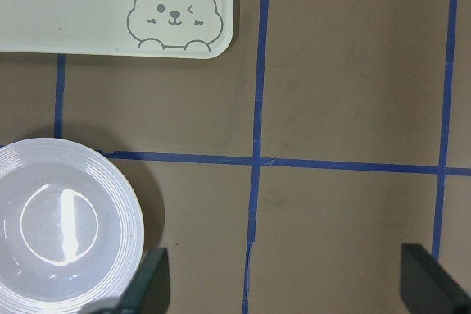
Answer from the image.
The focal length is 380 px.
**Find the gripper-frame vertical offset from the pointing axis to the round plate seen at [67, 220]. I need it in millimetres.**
Move 103 mm down.

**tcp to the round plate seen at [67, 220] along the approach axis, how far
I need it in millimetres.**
298 mm along the approach axis.

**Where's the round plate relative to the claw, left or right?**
left

